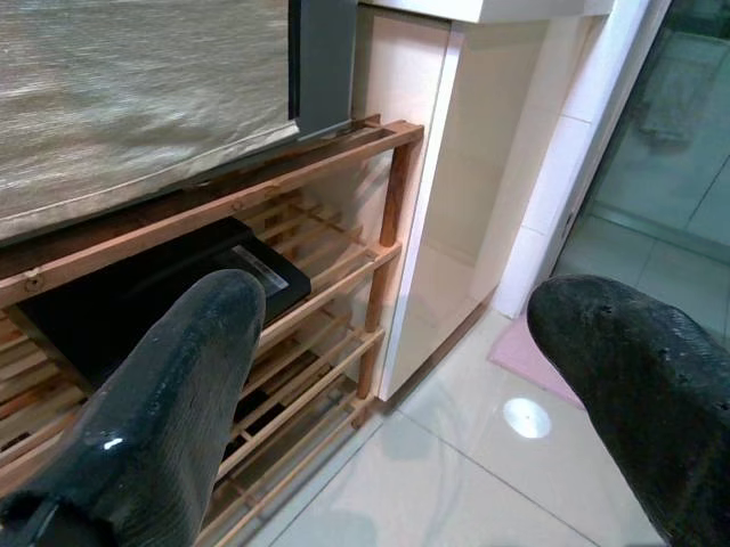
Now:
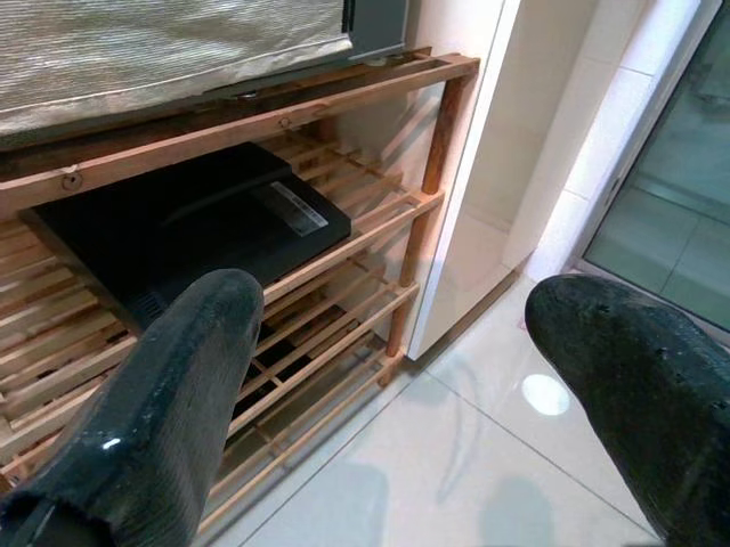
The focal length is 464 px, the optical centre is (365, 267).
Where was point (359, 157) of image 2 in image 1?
[321, 212]
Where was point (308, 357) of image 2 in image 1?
[281, 405]
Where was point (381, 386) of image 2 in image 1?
[355, 428]
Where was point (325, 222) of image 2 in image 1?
[286, 284]
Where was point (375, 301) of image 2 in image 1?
[344, 347]
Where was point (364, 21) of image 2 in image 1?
[310, 105]
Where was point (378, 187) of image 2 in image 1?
[339, 241]
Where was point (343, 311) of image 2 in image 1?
[316, 356]
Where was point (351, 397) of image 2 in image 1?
[325, 442]
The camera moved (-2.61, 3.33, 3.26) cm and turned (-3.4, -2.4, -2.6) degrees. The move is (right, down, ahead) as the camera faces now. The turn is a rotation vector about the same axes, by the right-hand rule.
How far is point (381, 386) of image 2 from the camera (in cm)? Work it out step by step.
Match in image 1: (355, 428)
Lens distortion: small
Corrected for the turn = (355, 428) rotated by (3.4, 2.4, 2.6) degrees = (368, 398)
Shift in x = 368 − 381 = -13 px
Pixels from centre = 368 − 365 = 3 px
Depth = (focal length × move right − pixels from centre × move ahead) / shift = (464 × (-2.61) − 3 × 3.26) / (-13) = (-1211.04 − 9.78) / (-13) = -1220.82 / (-13) = 93.9 cm
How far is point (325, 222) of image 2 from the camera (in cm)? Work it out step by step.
Match in image 1: (286, 284)
Lens distortion: small
Corrected for the turn = (286, 284) rotated by (3.4, 2.4, 2.6) degrees = (306, 253)
Shift in y = 253 − 222 = 31 px
Pixels from centre = 253 − 267 = -14 px
Depth = (focal length × move down − pixels from centre × move ahead) / shift = (464 × 3.33 − (-14) × 3.26) / 31 = (1545.12 − (-45.64)) / 31 = 1590.76 / 31 = 51.3 cm
